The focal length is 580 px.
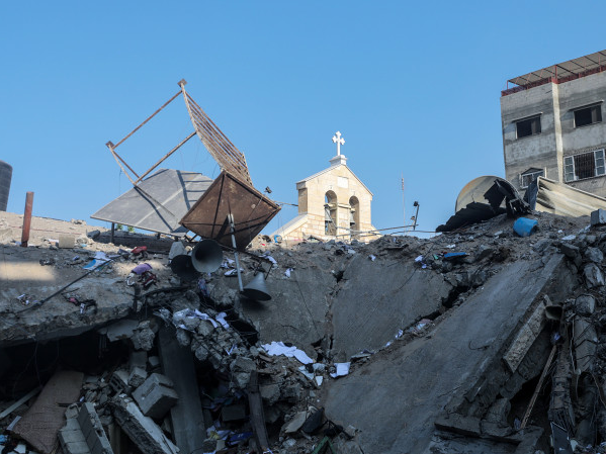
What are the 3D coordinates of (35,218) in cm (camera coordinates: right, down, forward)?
(-623, -19, 1362)

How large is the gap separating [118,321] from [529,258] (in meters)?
5.95

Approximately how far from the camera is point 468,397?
19.5 feet

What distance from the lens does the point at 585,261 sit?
725 cm

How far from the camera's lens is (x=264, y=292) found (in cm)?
885

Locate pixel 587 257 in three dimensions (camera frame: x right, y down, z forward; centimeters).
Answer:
(361, 39, 724)

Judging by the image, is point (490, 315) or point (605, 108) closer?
point (490, 315)

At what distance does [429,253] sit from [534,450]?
489 centimetres

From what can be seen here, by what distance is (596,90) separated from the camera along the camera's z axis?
24.4 meters

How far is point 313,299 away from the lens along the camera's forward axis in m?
9.75

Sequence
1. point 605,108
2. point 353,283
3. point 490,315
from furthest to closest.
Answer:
point 605,108, point 353,283, point 490,315

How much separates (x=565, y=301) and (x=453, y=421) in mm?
2295

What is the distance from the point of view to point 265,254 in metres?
10.6

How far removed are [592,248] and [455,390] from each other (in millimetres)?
2805

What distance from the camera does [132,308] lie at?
27.6 ft

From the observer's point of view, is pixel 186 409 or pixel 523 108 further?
pixel 523 108

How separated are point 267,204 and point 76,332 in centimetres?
368

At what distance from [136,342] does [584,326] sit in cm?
594

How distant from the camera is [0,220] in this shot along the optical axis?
12.6 metres

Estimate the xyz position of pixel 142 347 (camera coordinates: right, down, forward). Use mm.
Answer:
(-2313, 1733, 8360)

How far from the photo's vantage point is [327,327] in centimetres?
923

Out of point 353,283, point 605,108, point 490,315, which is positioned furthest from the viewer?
point 605,108

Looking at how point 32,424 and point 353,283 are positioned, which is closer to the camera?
point 32,424
